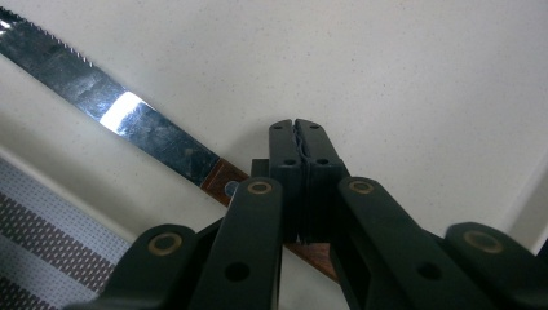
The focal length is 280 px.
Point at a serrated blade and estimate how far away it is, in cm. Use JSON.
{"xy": [131, 123], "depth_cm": 9.9}
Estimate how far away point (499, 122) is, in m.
0.125
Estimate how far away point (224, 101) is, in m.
0.106
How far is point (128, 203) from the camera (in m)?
0.098
